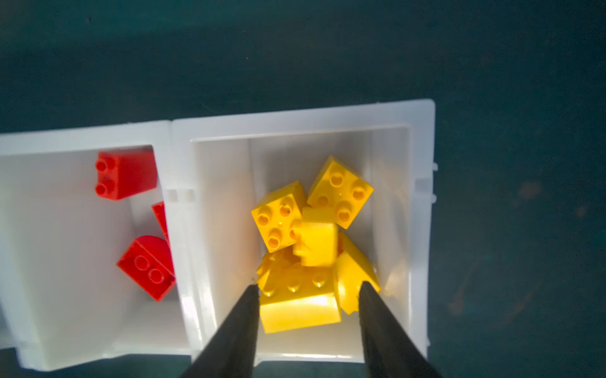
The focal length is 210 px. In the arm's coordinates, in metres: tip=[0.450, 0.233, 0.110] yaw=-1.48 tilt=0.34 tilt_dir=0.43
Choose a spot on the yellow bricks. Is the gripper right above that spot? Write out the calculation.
Yellow bricks: pixel (340, 189)
Where the gripper would land: (308, 251)
Error right in the picture ≈ 0.020 m
Error up in the picture ≈ 0.036 m
Picture right, in the arm's axes = (cos(yaw), sin(yaw)) = (cos(-1.48), sin(-1.48)) = (0.091, -0.996)
Picture up, in the arm's axes = (-sin(yaw), cos(yaw)) = (0.996, 0.091)
Move = error right · picture right + error up · picture up = 0.020 · (0.091, -0.996) + 0.036 · (0.996, 0.091) = (0.038, -0.017) m
New position = tip + move = (0.450, 0.233) + (0.038, -0.017) = (0.488, 0.216) m
Distance to move = √(0.038² + (-0.017)²) = 0.042 m
Lined up (within 0.02 m)? 0.042 ≥ 0.02, so no
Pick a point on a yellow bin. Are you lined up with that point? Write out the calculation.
Yellow bin: pixel (423, 229)
Where the gripper would land: (308, 251)
Error right in the picture ≈ 0.058 m
Error up in the picture ≈ 0.026 m
Picture right, in the arm's axes = (cos(yaw), sin(yaw)) = (cos(-1.48), sin(-1.48)) = (0.091, -0.996)
Picture up, in the arm's axes = (-sin(yaw), cos(yaw)) = (0.996, 0.091)
Move = error right · picture right + error up · picture up = 0.058 · (0.091, -0.996) + 0.026 · (0.996, 0.091) = (0.031, -0.055) m
New position = tip + move = (0.450, 0.233) + (0.031, -0.055) = (0.481, 0.178) m
Distance to move = √(0.031² + (-0.055)²) = 0.063 m
Lined up (within 0.02 m)? 0.063 ≥ 0.02, so no
